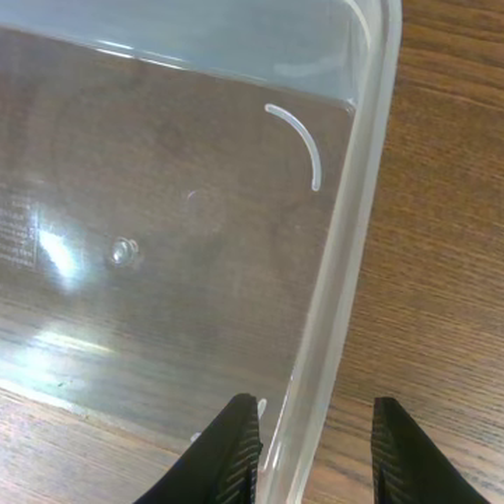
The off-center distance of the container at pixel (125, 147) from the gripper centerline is 79 mm left.
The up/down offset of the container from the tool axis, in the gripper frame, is 31 mm up.
